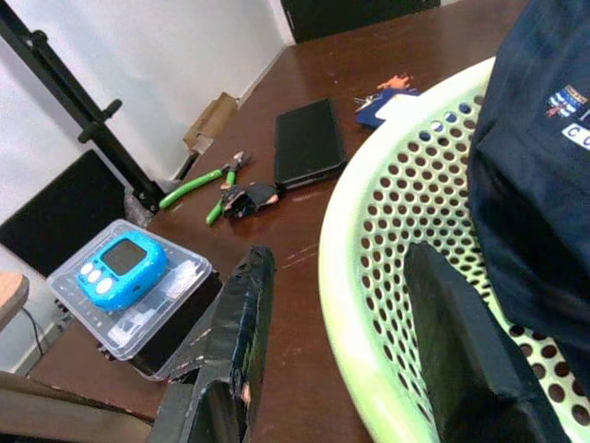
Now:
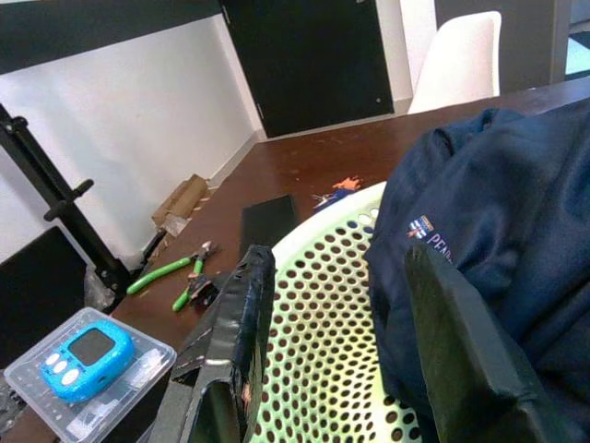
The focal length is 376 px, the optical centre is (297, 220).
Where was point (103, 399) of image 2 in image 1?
[140, 308]
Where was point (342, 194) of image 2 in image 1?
[389, 94]
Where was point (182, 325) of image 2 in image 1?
[217, 237]
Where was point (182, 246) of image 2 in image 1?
[212, 160]
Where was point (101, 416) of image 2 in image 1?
[139, 324]
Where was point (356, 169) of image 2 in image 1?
[403, 66]
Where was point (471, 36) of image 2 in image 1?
out of view
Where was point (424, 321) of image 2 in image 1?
on the gripper
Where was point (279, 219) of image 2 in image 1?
[317, 125]
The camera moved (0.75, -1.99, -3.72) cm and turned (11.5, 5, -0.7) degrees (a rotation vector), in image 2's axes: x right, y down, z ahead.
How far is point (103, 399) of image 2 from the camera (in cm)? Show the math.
Match in image 1: (140, 308)
Lens distortion: small
Without the rotation = (140, 308) rotated by (-11.5, -5, 0.7) degrees = (85, 396)
Shift in x = 85 - 103 = -18 px
Pixels from centre = 85 - 297 = -212 px
Depth = (focal length * move right - pixels from centre * move ahead) / shift = (376 * 0.75 - (-212) * (-3.72)) / (-18) = (282 - 788.64) / (-18) = -506.64 / (-18) = 28.1 cm
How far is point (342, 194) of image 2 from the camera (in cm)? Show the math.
Match in image 1: (389, 94)
Lens distortion: small
Without the rotation = (389, 94) rotated by (-11.5, -5, 0.7) degrees = (353, 176)
Shift in y = 176 - 194 = -18 px
Pixels from centre = 176 - 220 = -44 px
Depth = (focal length * move down - pixels from centre * move ahead) / shift = (376 * (-1.99) - (-44) * (-3.72)) / (-18) = (-748.24 - 163.68) / (-18) = -911.92 / (-18) = 50.7 cm
